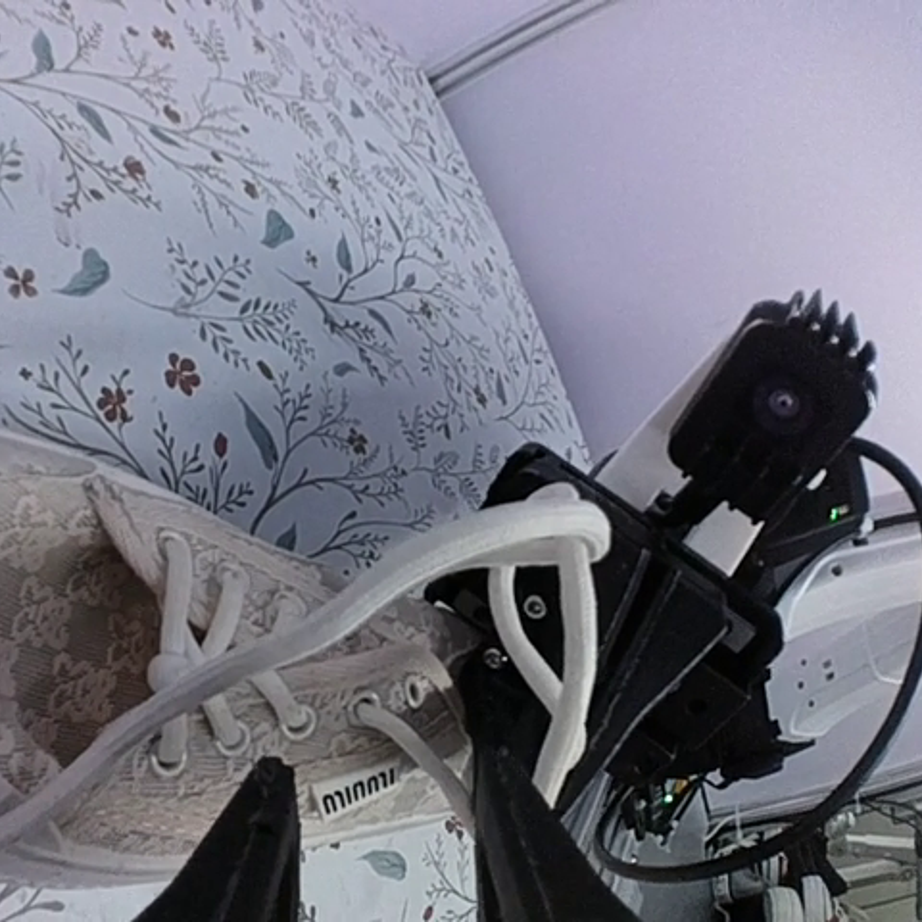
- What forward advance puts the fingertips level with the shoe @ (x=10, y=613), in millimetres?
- 24 mm
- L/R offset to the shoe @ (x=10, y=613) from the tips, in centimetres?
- Left 7.3 cm
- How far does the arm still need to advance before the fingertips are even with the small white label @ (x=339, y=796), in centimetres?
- 2.9 cm
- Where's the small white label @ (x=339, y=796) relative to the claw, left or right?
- Left
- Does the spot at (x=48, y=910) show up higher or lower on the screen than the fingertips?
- Lower
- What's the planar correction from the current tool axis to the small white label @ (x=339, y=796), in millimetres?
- Left 11 mm / down 46 mm
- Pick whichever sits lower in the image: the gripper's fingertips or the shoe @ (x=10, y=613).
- The gripper's fingertips
